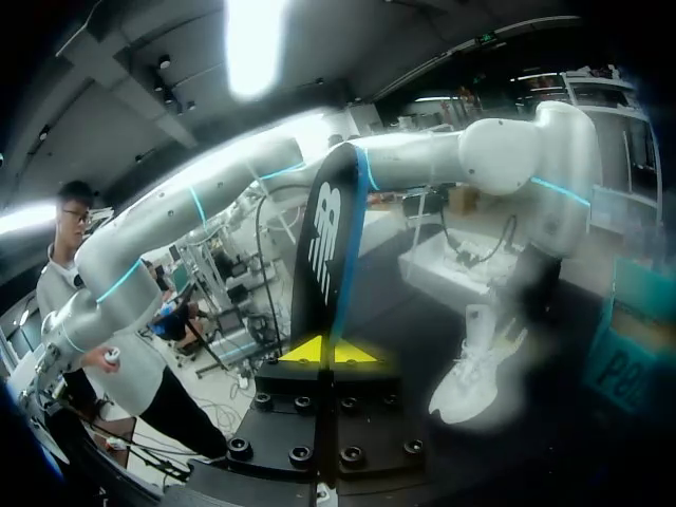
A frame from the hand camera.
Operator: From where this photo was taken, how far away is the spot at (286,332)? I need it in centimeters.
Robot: 202.2
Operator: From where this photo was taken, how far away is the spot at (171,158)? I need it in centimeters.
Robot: 361.6
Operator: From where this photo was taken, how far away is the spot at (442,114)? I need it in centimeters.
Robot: 360.1
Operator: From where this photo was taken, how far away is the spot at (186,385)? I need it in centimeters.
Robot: 167.8
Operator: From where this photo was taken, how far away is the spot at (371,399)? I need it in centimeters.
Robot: 6.9
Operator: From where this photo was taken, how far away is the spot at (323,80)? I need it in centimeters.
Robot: 385.3
